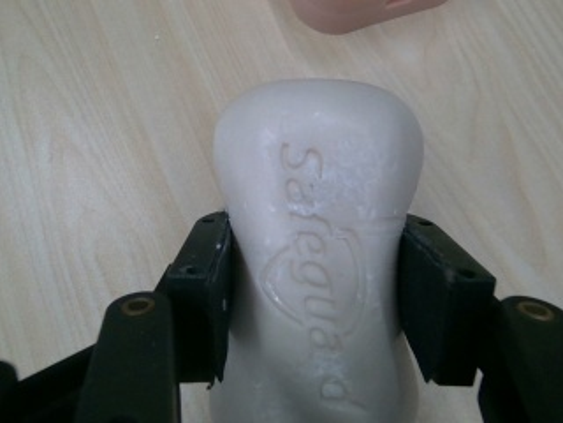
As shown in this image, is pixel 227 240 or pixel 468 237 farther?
pixel 468 237

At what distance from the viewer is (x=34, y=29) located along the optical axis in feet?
0.576

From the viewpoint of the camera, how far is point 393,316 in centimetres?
8.8

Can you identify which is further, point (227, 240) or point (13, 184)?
point (13, 184)

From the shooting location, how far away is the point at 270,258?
0.273 ft

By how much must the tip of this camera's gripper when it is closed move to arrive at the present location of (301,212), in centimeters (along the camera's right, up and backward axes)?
(-0.2, 0.8, 3.0)

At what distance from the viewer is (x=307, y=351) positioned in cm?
8.2

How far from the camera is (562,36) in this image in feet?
0.623

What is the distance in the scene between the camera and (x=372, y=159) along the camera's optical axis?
0.268 feet

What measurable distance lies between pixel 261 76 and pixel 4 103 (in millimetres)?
117

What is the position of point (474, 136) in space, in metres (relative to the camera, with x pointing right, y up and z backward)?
(0.089, 0.034, -0.177)

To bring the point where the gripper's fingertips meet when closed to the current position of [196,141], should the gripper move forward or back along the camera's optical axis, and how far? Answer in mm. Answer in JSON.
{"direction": "forward", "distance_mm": 57}

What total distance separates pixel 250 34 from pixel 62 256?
13.1cm

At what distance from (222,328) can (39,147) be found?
0.451 feet

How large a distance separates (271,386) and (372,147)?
0.056m

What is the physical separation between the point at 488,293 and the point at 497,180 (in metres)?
0.123

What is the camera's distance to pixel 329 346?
8.2cm

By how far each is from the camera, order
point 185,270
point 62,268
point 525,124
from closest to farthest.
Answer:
point 185,270, point 62,268, point 525,124

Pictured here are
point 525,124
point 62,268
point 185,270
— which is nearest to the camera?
point 185,270

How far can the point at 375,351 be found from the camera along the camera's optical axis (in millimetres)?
83

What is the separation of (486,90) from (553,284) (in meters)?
0.092

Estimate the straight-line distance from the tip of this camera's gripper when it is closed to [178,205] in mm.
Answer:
73

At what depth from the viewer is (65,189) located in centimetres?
16.2

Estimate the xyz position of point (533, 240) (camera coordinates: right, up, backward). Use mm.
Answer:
(111, -13, -170)

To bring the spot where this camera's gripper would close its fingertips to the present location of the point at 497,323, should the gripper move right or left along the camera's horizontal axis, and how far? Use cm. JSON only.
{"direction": "right", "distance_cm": 3.1}

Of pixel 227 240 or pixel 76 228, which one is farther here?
pixel 76 228

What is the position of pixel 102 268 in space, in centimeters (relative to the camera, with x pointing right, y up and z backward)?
(-7.5, -2.4, -15.7)
